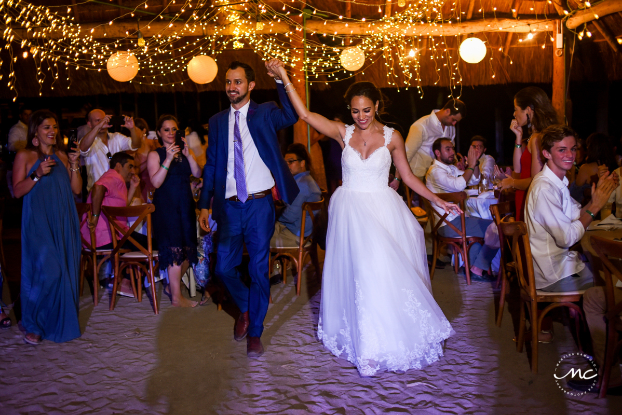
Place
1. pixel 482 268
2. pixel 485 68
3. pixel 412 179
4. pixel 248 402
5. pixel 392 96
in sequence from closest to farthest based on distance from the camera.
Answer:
pixel 248 402 → pixel 412 179 → pixel 482 268 → pixel 485 68 → pixel 392 96

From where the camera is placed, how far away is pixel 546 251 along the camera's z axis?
9.37 feet

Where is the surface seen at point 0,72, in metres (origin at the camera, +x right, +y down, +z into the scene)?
(-5.10, -2.21, 8.29)

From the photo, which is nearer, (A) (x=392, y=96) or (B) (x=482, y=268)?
(B) (x=482, y=268)

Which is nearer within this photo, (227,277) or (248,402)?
(248,402)

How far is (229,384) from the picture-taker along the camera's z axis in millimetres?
2762

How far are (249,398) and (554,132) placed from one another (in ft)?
7.48

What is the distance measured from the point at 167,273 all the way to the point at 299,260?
110 cm

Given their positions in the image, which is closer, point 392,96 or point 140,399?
point 140,399

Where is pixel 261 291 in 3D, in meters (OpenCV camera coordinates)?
(-0.31, 0.53, 3.17)

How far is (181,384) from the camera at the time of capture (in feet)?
9.11

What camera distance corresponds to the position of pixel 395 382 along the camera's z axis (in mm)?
2727

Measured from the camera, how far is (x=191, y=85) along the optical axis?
816 centimetres

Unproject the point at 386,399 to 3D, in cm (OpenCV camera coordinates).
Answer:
(38, 97, 254)

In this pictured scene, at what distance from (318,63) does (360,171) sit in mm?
4546

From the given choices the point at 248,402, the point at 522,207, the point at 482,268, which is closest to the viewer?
the point at 248,402

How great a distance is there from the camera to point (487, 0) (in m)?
7.13

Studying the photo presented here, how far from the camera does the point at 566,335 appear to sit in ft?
10.7

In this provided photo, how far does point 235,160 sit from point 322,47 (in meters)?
4.52

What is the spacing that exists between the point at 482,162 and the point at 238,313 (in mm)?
3711

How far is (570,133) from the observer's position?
9.63 ft

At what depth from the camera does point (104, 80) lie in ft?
26.7

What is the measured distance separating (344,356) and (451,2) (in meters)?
5.81
